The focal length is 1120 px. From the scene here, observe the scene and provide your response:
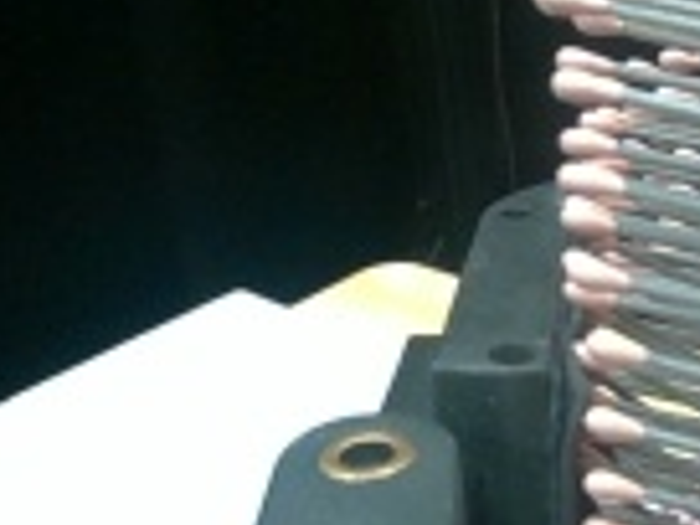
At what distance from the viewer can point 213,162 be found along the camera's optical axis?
1425 mm

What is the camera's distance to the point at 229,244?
146.7cm

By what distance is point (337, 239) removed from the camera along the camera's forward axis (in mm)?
1564

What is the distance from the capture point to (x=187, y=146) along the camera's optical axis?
140.2cm

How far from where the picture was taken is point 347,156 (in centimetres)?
154.2

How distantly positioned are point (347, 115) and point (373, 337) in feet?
3.221

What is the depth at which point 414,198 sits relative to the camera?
1.584 meters

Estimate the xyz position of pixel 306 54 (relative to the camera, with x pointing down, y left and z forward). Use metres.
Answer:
(-0.265, 0.049, 1.464)

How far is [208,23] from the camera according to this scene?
1376mm

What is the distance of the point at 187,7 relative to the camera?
1357 mm

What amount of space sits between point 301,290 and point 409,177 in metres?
0.212

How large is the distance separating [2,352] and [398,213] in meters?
0.550

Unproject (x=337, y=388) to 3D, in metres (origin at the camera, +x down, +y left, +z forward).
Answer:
(0.055, 0.003, 0.512)

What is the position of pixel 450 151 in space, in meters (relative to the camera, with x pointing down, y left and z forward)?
(-0.145, -0.133, 1.472)

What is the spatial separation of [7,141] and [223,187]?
0.867 feet

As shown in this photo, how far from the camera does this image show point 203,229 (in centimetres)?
144.2
